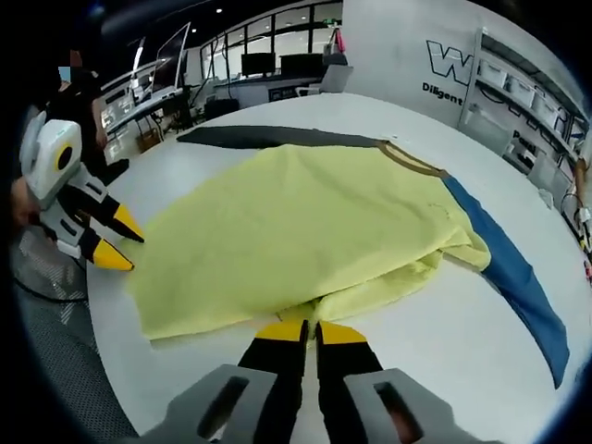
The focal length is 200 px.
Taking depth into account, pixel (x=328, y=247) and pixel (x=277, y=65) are 427.2 centimetres apart.
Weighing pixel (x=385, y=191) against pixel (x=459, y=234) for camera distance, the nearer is pixel (x=459, y=234).
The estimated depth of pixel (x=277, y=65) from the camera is 278.6 centimetres.
